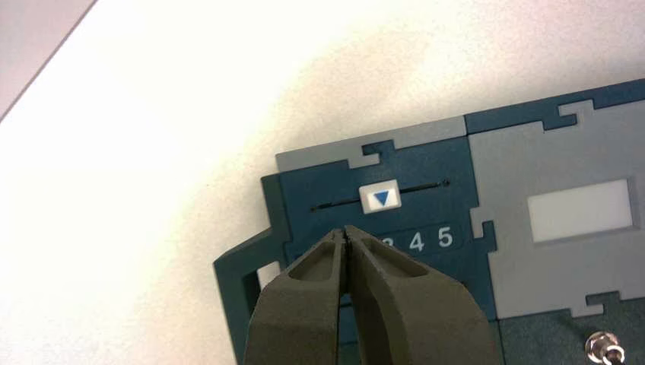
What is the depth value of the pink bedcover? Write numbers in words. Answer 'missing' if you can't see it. missing
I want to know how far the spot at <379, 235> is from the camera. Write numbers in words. One hundred seventy-three millimetres
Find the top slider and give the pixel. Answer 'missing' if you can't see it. <382, 199>
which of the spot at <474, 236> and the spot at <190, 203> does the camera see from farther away The spot at <190, 203>
